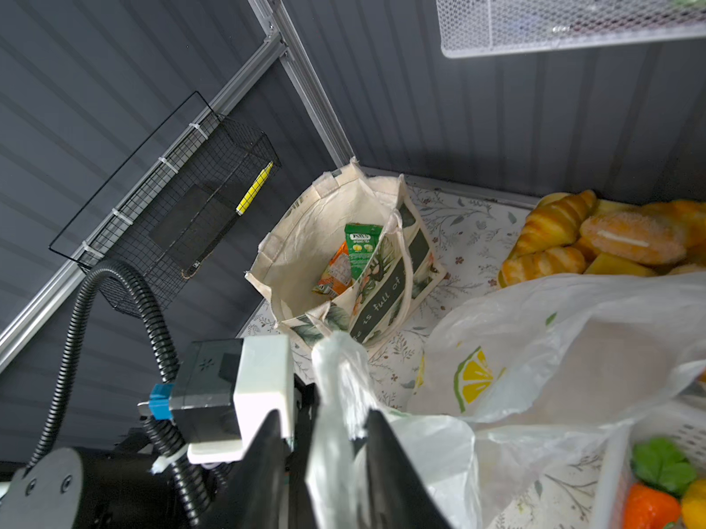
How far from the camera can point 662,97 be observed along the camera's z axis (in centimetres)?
40.7

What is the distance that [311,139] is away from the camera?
0.800 m

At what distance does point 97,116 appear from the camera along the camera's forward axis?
451mm

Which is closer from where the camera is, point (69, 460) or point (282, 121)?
point (69, 460)

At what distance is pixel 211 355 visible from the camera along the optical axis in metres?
0.117

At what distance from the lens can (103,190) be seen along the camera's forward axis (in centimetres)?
48.7

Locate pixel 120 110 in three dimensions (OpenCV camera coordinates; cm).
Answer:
(-40.4, -25.0, 47.2)

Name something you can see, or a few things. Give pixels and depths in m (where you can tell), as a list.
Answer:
- green packet (363,250)
- orange packet (337,273): 0.602 m

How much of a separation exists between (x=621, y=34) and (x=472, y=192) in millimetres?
425

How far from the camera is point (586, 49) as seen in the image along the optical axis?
0.405m

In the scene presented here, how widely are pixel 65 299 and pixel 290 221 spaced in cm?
43.2

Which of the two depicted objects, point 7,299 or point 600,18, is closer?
point 600,18

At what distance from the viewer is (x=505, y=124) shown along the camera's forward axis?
55.0 centimetres

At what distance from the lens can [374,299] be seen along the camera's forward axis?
49.1 centimetres

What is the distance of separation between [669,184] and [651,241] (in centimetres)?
12.3

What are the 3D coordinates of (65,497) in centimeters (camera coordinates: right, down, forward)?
(-12.7, 9.7, 12.2)

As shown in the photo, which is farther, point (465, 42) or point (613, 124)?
point (613, 124)

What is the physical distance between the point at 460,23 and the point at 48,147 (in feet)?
1.986
